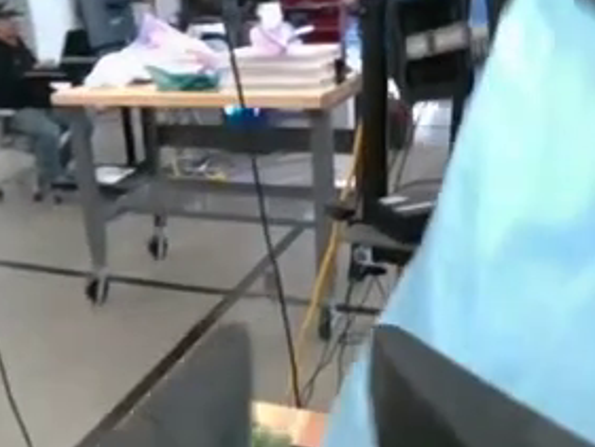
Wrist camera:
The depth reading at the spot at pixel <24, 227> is 4.06 m.
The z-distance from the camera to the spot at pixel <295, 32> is 2.54 m.
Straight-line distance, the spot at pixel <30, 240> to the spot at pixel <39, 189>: 0.80 m.
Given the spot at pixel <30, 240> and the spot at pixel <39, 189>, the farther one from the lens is the spot at pixel <39, 189>.
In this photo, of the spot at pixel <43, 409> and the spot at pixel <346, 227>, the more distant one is the spot at pixel <43, 409>.
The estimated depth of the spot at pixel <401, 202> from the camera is 1.20 m.
